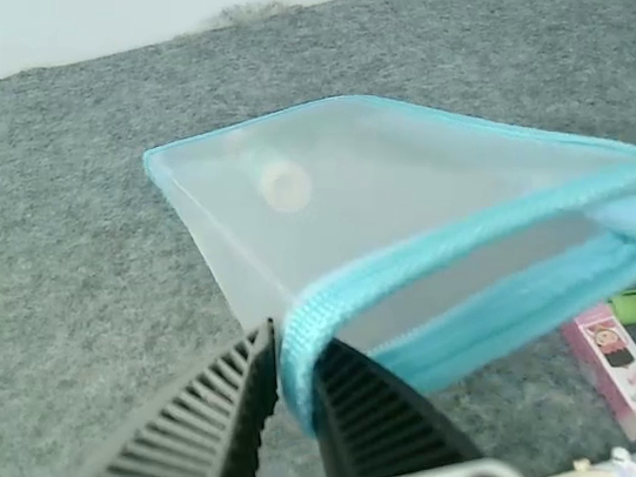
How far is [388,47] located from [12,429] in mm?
272

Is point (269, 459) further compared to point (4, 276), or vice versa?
point (4, 276)

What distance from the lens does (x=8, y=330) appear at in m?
0.23

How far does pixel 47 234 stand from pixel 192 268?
8.0cm

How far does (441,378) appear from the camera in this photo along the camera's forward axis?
14.0 centimetres

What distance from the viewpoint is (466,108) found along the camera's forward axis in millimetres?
280

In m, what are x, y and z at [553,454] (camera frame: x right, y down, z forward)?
(0.079, 0.072, 0.174)

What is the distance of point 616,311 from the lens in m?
0.20

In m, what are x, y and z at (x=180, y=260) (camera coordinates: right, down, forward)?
(-0.062, 0.010, 0.244)

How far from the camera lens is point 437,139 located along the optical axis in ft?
0.79

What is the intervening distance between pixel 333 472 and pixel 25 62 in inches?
13.85

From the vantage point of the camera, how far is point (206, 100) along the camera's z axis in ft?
1.03

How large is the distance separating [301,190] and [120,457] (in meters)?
0.15

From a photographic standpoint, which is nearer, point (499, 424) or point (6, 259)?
point (499, 424)

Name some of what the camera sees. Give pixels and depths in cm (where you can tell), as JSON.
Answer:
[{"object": "clear pouch", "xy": [353, 199]}, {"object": "pink eraser", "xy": [622, 368], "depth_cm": 17.6}]

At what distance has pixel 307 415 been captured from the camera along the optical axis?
0.12 metres

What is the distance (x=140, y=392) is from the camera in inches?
8.21

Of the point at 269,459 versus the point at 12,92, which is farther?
the point at 12,92
